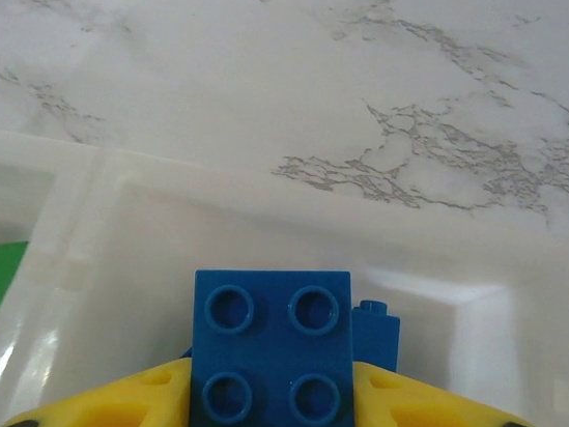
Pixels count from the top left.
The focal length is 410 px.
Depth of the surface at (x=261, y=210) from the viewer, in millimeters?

About 103 mm.

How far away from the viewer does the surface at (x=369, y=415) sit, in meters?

It's roughly 0.068 m from the lens.

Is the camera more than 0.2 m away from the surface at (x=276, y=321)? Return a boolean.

false

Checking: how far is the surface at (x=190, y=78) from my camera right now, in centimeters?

Depth: 21.1 cm.

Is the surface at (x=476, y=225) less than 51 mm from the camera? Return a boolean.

false

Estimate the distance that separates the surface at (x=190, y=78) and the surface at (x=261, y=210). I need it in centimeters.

Roughly 13.6 cm.

